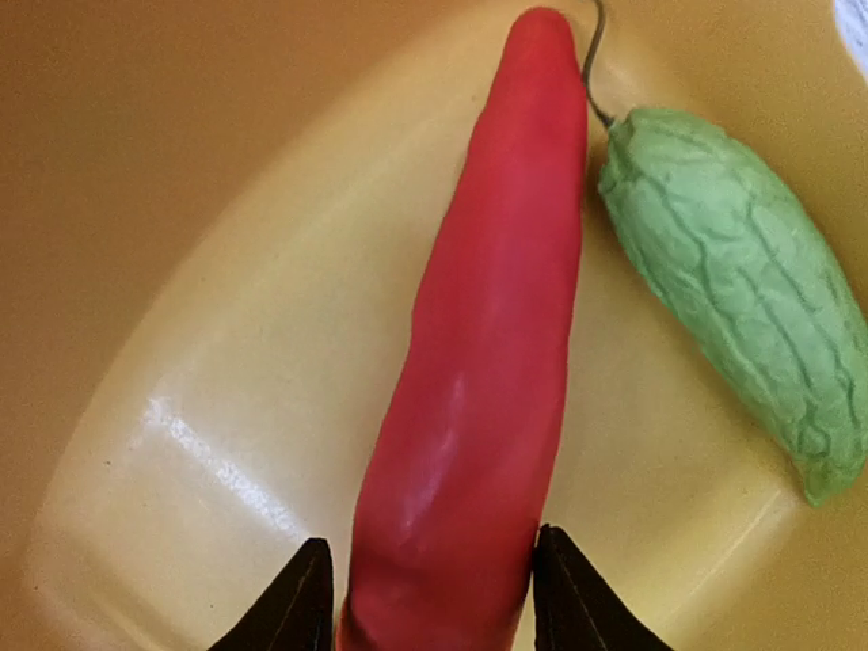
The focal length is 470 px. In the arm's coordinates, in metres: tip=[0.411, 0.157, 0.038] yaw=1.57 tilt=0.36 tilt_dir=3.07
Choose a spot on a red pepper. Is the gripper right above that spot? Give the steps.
Red pepper: at (459, 471)
Where the gripper would land: (427, 558)
Error right in the image ≈ 0.005 m
Error up in the image ≈ 0.028 m
Image right, in the arm's axes = (cos(yaw), sin(yaw)) = (cos(1.57), sin(1.57)) = (0.001, 1.000)
Image up, in the arm's axes = (-sin(yaw), cos(yaw)) = (-1.000, 0.001)
Move = error right * image right + error up * image up = 0.005 * (0.001, 1.000) + 0.028 * (-1.000, 0.001) = (-0.028, 0.005) m
Goal = tip + move = (0.411, 0.157) + (-0.028, 0.005) = (0.383, 0.162) m
Distance to move = sqrt((-0.028)^2 + 0.005^2) = 0.028 m
Lined up (within 0.02 m)? 0.028 >= 0.02, so no
